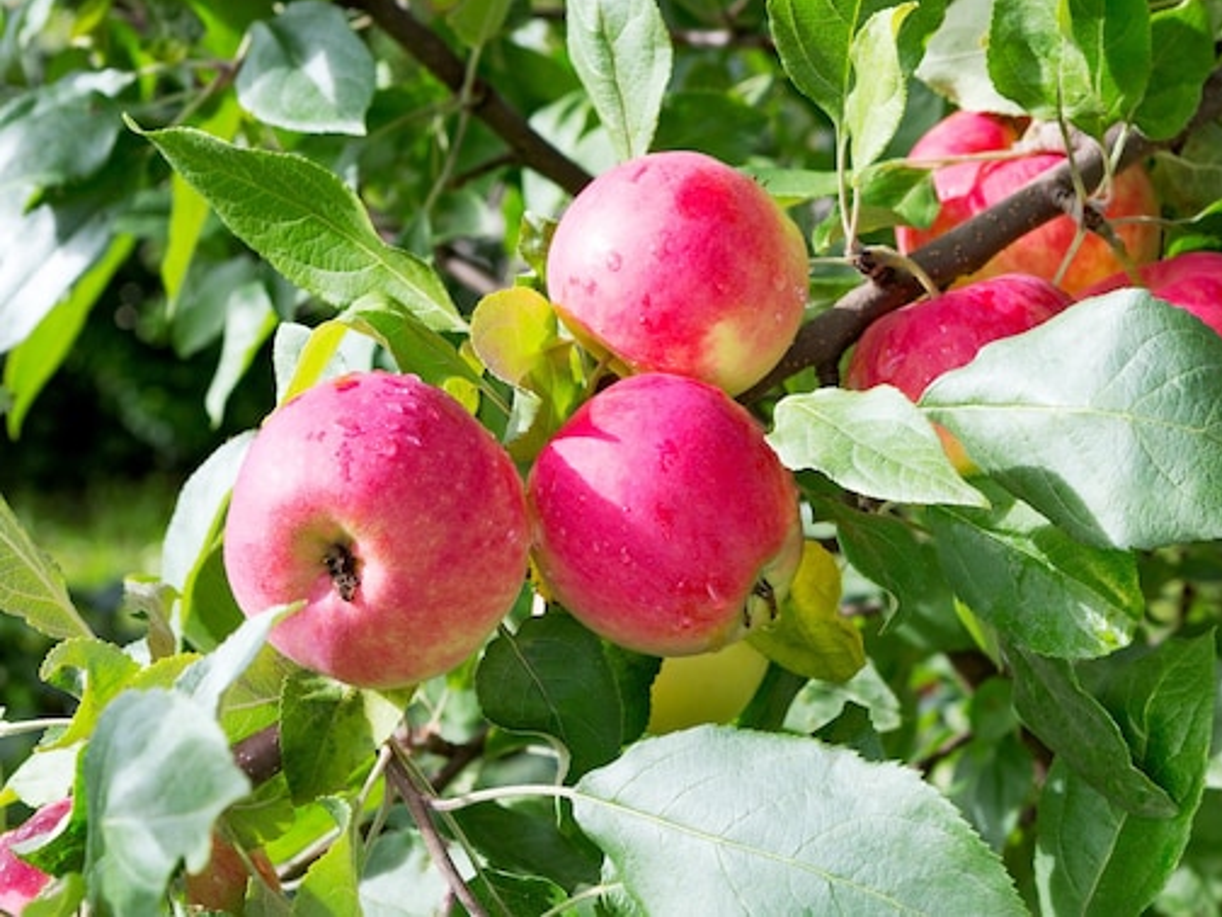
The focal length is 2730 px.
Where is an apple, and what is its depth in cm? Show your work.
Location: (377, 530)
Edge pixels: (326, 382), (430, 675)
Apparent size = sqrt((430 - 326)^2 + (675 - 382)^2) = 311 px
Actual size ≈ 6.8 cm
Distance = focal length * actual size / apparent size = 2730 * 6.8 / 311 = 59.7 cm
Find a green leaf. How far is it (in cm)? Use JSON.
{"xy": [1128, 425], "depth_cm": 60.2}
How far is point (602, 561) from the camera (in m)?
0.623
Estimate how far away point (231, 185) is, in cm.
65.3
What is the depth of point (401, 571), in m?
0.594
